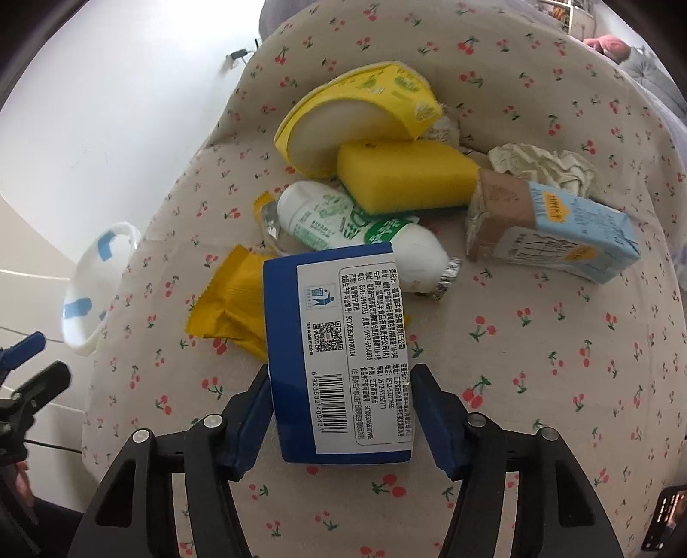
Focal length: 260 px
the blue box @ [339, 344]–the yellow wrapper @ [228, 309] distance - 77 mm
the bottle @ [344, 228] range from camera - 141 mm
the bottle @ [344, 228]–the surface at [174, 439] distance - 127 mm
the surface at [349, 124] distance from the surface at [120, 351] - 243 mm
